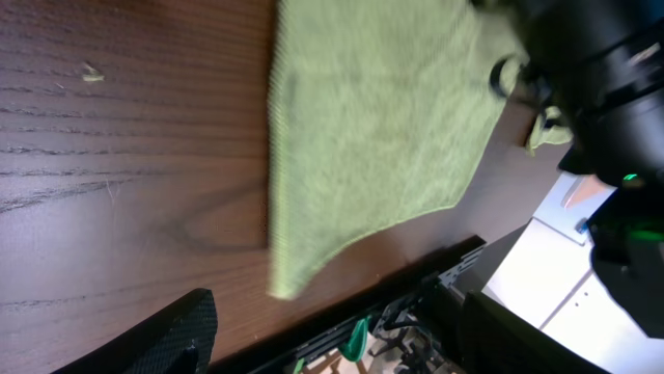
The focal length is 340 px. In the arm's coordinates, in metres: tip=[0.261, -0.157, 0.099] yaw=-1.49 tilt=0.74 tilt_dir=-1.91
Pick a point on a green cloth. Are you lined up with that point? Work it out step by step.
Green cloth: pixel (386, 108)
Where the gripper would land, going straight down: (180, 134)
Error right in the picture ≈ 0.142 m
Error up in the picture ≈ -0.035 m (as if seen from straight overhead; perspective puts the point's pixel above the landing spot)
Picture right, in the arm's axes = (cos(yaw), sin(yaw)) = (cos(-1.49), sin(-1.49)) = (0.081, -0.997)
Picture up, in the arm's axes = (-sin(yaw), cos(yaw)) = (0.997, 0.081)
Move = error right × picture right + error up × picture up = 0.142 × (0.081, -0.997) + (-0.035) × (0.997, 0.081) = (-0.023, -0.144) m
New position = tip + move = (0.261, -0.157) + (-0.023, -0.144) = (0.238, -0.301) m
Distance to move = √((-0.023)² + (-0.144)²) = 0.146 m
Lined up (within 0.02 m)? 0.146 ≥ 0.02, so no
